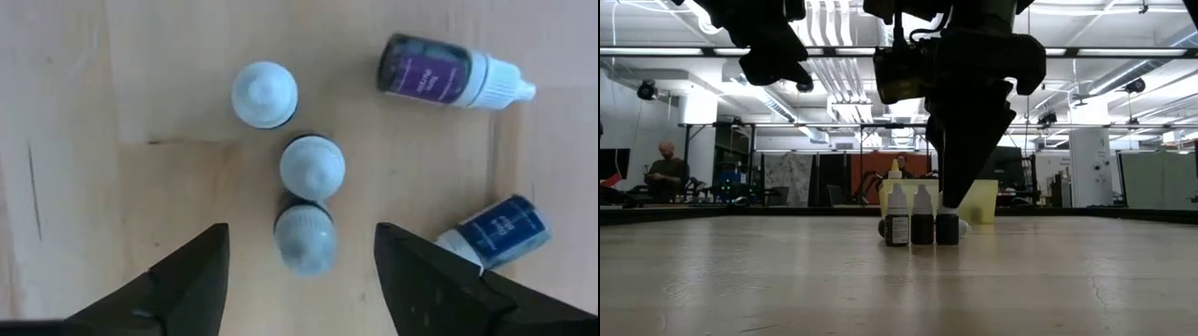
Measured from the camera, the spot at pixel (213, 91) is 13.0 centimeters away.
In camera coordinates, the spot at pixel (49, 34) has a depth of 12.5 centimeters.
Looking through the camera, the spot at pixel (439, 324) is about 7.8 centimeters away.
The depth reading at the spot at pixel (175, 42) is 12.8 centimeters.
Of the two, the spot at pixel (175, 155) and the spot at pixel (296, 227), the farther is the spot at pixel (175, 155).
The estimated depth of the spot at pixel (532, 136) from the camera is 13.7 centimeters.
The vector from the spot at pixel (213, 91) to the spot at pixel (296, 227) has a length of 6.0 centimeters.
